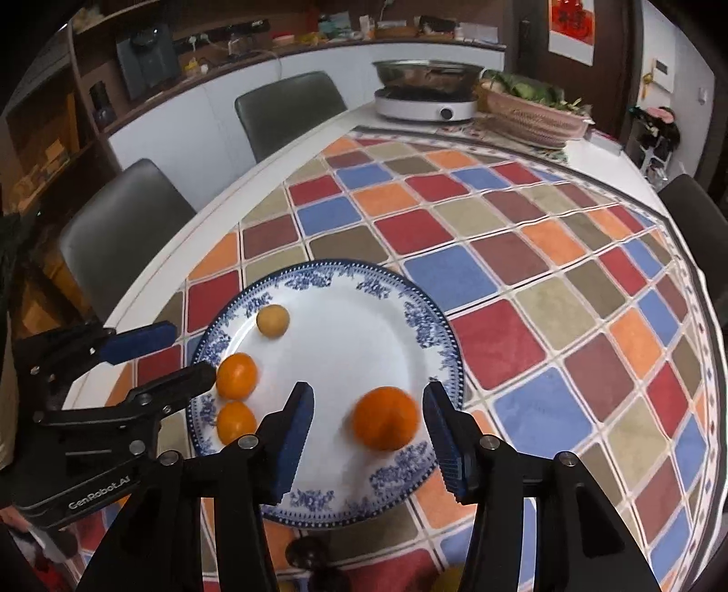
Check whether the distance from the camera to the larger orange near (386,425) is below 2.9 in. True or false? false
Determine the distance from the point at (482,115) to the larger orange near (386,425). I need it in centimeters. 78.1 cm
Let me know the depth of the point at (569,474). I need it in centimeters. 5.5 cm
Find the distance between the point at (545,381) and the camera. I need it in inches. 7.2 in
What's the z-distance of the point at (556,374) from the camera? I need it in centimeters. 18.6 cm
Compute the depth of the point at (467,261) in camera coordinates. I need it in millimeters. 262 mm
